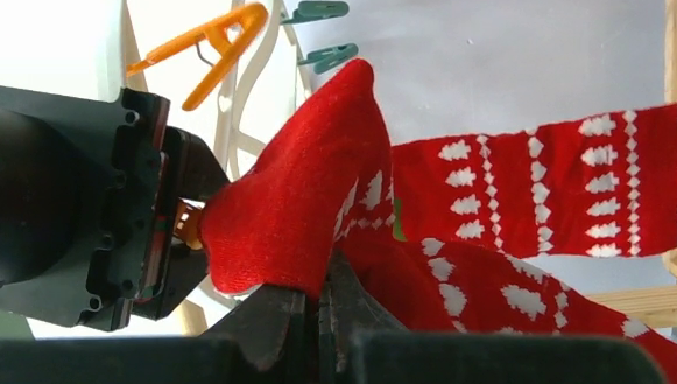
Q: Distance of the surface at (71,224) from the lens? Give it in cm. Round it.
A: Close to 16 cm.
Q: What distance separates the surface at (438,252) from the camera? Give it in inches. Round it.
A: About 6 in from the camera.
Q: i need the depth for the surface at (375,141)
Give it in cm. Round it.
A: The depth is 15 cm.
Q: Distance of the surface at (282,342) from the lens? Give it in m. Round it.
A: It's about 0.07 m away.
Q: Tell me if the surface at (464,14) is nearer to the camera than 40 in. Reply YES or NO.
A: YES
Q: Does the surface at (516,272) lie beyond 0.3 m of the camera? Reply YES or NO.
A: NO
